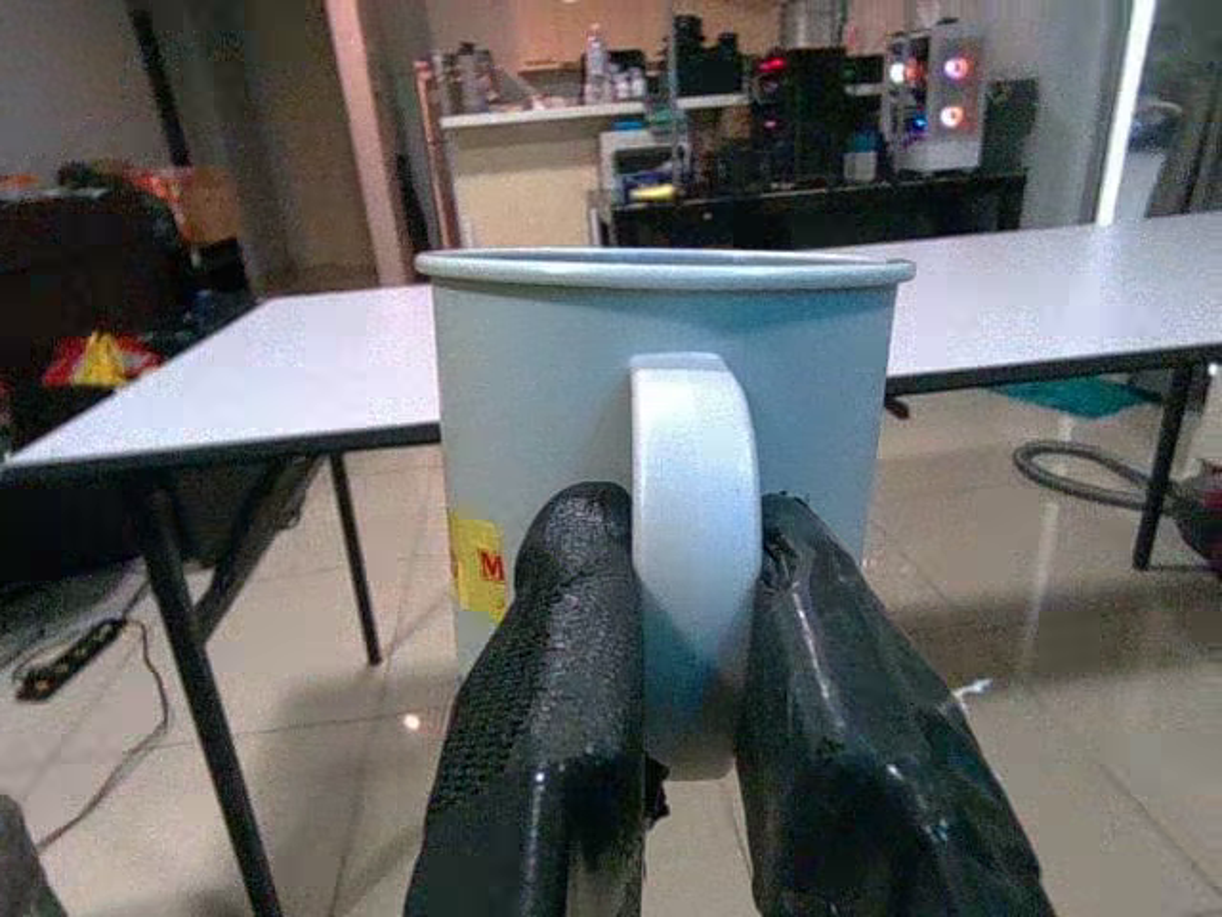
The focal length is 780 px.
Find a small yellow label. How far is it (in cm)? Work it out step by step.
Position in the image: (478, 564)
Opposite edges: (473, 520), (482, 611)
Span in pixels = √((482 - 473)² + (611 - 520)²) = 91 px
Actual span ≈ 1.5 cm
Depth = focal length · actual span / span in pixels = 780 · 1.5 / 91 = 12.9 cm
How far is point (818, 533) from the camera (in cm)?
8.1
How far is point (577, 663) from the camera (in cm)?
6.3
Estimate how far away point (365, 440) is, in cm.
61.7
